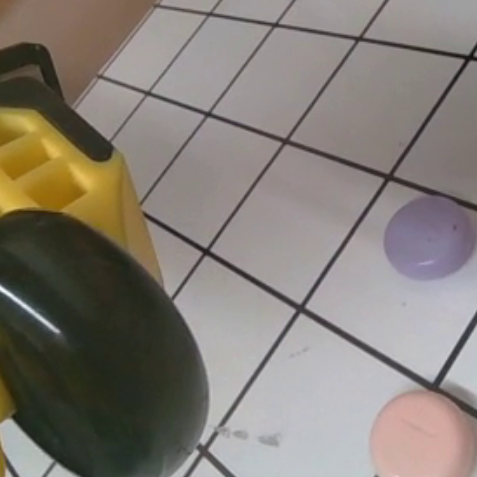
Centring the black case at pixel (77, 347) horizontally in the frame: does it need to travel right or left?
Right
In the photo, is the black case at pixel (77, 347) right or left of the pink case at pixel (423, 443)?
Left
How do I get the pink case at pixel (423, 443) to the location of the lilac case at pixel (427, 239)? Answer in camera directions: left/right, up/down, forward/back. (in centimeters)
Right 1.6 centimetres, up 8.9 centimetres, forward 5.9 centimetres
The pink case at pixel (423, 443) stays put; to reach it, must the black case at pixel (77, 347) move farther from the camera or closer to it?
Farther
